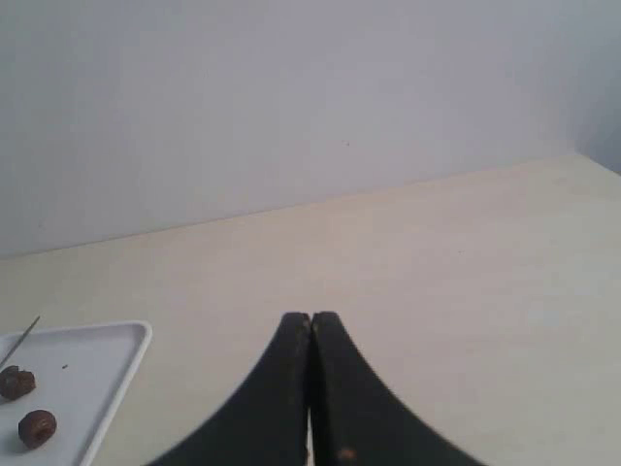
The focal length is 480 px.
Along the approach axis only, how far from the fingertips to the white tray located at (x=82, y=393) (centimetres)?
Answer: I'd say 25 cm.
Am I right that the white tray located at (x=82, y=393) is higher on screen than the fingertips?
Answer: No.
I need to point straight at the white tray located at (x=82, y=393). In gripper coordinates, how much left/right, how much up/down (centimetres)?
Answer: Move the gripper 20 cm left and 23 cm down.
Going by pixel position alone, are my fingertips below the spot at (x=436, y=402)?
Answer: No.
